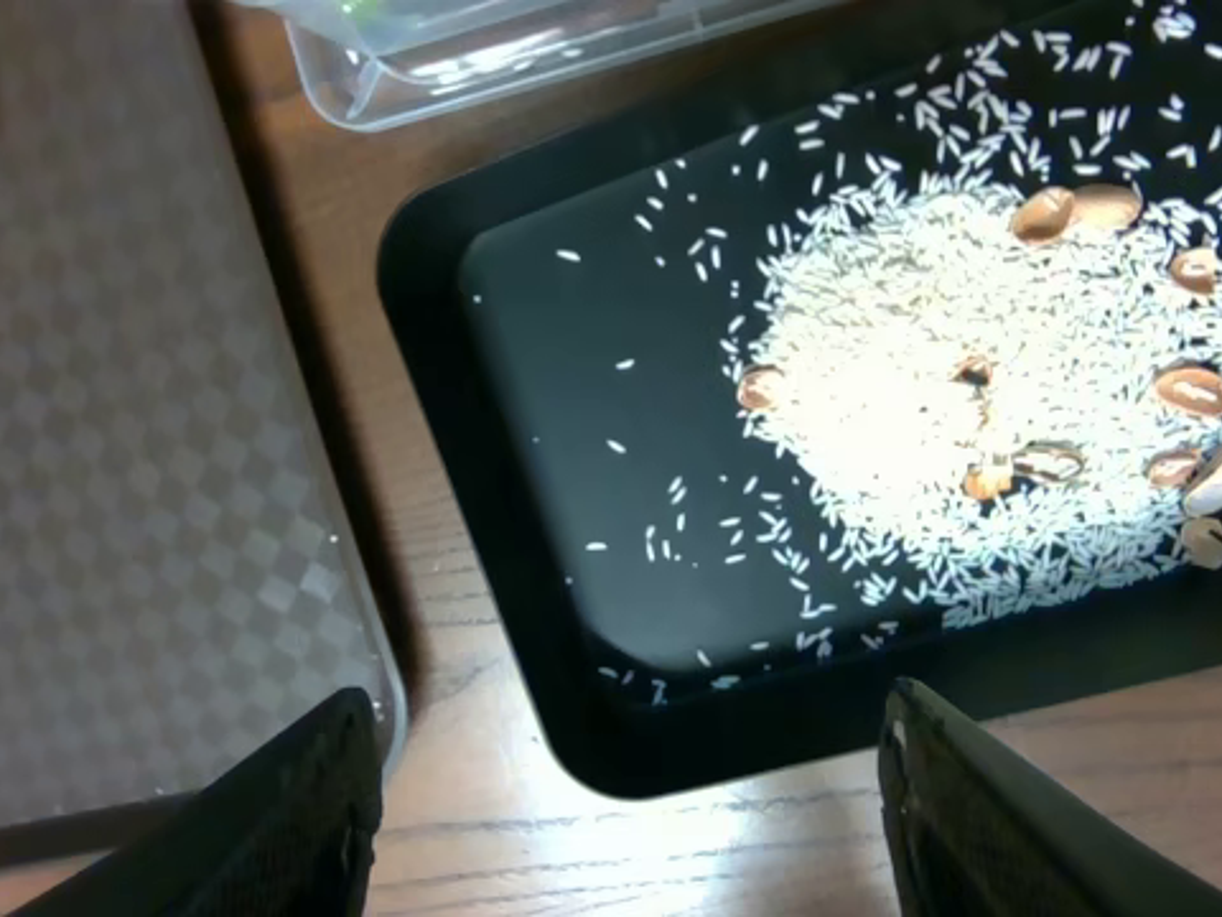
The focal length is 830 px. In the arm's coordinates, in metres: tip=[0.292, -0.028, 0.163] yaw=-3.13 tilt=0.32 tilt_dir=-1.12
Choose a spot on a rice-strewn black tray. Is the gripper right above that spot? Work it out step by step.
Rice-strewn black tray: pixel (561, 352)
Going straight down, the gripper lands at: (692, 488)
Error right in the image: about -0.041 m
Error up in the image: about 0.043 m
Image right, in the arm's axes = (cos(yaw), sin(yaw)) = (cos(-3.13), sin(-3.13)) = (-1.000, -0.012)
Image up, in the arm's axes = (-sin(yaw), cos(yaw)) = (0.012, -1.000)
Move = error right * image right + error up * image up = -0.041 * (-1.000, -0.012) + 0.043 * (0.012, -1.000) = (0.042, -0.043) m
Target = tip + move = (0.292, -0.028) + (0.042, -0.043) = (0.334, -0.071) m
Distance to move = sqrt(0.042^2 + (-0.043)^2) = 0.060 m
Lined up (within 0.02 m)? 0.060 >= 0.02, so no
